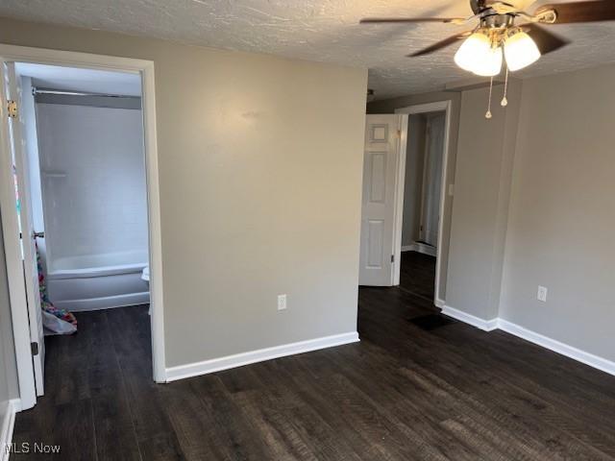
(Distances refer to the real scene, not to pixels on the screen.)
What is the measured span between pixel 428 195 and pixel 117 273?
463cm

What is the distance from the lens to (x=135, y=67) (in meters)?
2.47

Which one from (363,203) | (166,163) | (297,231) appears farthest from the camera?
(363,203)

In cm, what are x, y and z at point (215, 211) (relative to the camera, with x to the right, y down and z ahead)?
(-61, -12, 283)

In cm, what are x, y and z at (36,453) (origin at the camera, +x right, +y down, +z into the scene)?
(-135, 111, 212)

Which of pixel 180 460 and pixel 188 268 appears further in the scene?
pixel 188 268

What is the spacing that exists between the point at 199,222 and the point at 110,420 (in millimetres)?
1256

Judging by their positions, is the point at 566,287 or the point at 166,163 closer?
the point at 166,163

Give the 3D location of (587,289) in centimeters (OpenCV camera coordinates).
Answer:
(208, 44, 317)

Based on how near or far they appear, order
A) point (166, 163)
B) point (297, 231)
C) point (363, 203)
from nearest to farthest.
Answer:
point (166, 163)
point (297, 231)
point (363, 203)

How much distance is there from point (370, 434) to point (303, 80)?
2289mm

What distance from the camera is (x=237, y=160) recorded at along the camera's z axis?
2.85 m

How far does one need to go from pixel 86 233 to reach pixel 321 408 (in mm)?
3348

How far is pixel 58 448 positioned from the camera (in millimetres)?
2164

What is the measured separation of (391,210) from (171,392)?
3089 millimetres

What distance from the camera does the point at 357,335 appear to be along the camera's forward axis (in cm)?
357

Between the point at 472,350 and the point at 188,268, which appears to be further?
the point at 472,350

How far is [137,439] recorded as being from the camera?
2258 mm

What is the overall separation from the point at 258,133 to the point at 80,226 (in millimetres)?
2738

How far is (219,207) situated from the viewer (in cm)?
284

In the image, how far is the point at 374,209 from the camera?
4.90 metres

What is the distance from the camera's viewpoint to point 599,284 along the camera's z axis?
3098 mm

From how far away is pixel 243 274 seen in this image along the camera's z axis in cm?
300
